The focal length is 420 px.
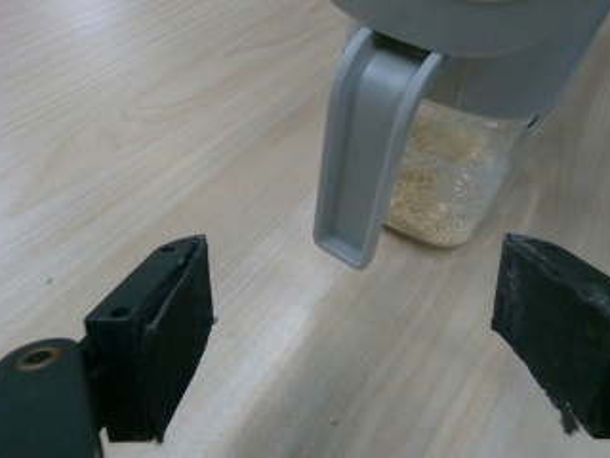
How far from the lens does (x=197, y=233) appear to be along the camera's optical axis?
0.178 m

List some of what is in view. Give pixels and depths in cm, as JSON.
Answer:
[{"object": "jar", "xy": [437, 191], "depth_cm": 15.0}]

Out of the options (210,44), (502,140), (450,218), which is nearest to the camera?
(502,140)

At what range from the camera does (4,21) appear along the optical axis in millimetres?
287

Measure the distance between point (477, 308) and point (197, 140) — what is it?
155mm

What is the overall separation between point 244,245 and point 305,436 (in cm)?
7.8

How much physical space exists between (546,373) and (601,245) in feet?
0.439

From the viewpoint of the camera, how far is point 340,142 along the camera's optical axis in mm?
115

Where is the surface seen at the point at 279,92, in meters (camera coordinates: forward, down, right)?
(0.244, -0.080, -0.015)

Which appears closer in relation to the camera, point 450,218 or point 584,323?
point 584,323

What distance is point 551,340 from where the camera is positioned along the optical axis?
0.250 ft

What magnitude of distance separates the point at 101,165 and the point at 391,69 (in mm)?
156

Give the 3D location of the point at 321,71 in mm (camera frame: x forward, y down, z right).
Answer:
(259, -99, 10)

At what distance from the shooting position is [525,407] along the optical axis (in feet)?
0.443

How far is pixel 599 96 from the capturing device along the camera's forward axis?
0.253 meters

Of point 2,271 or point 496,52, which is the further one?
point 2,271

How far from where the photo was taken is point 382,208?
0.121 meters

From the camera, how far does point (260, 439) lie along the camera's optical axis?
0.422 feet
